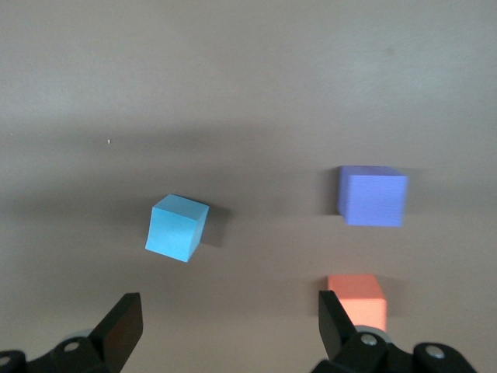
If this shot were printed on clear film and looked at from the front, would the purple block near (x=371, y=195) appear on the left or right of the blue block near (x=177, y=227)?
(a) left
(b) right
b

From the camera's view, a person staring at the orange block near (x=357, y=301) hears 'look at the blue block near (x=177, y=227)'. Which way do they turn, left or right?
(a) left
(b) right
a

If the photo is trimmed a little at a time from the top, which of the orange block near (x=357, y=301) or the purple block near (x=371, y=195) gets cut off first?
(a) the purple block
(b) the orange block
a

